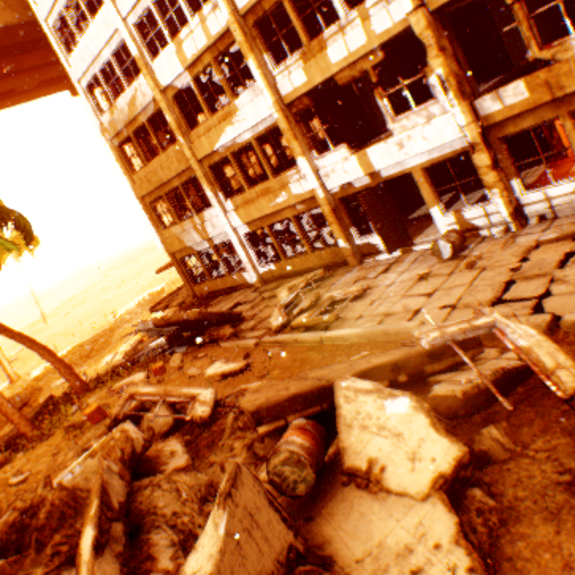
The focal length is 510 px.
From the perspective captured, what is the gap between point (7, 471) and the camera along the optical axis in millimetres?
10976

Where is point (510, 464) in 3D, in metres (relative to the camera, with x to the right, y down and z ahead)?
(2.37, 1.91, 6.15)

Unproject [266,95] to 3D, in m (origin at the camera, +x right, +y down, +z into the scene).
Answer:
(-0.71, -6.08, 15.74)

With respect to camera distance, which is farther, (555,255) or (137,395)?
(555,255)

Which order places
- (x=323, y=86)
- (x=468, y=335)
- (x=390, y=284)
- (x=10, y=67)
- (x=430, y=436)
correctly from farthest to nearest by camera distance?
(x=10, y=67) > (x=323, y=86) > (x=390, y=284) > (x=468, y=335) > (x=430, y=436)

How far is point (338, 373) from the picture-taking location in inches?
317

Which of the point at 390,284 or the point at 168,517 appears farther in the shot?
the point at 390,284

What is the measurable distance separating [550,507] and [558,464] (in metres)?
0.66

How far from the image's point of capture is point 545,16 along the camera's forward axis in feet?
57.2

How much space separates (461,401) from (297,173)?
11371 mm

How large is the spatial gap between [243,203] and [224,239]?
2.37 metres

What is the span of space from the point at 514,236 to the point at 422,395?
717 centimetres

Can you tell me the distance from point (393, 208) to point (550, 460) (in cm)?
1048

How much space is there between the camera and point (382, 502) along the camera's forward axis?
5.69 metres

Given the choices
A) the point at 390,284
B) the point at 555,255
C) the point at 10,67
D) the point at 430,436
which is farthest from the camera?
the point at 10,67

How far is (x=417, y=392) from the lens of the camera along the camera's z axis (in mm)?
7874

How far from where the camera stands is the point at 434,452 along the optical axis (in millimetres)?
5752

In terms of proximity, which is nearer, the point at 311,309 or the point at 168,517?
the point at 168,517

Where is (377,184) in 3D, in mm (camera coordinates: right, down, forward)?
(2547, -3084, 15400)

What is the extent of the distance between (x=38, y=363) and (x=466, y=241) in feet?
85.9

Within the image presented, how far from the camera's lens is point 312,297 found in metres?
14.0

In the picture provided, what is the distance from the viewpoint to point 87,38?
64.9 ft

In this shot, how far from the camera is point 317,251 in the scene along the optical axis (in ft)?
60.1
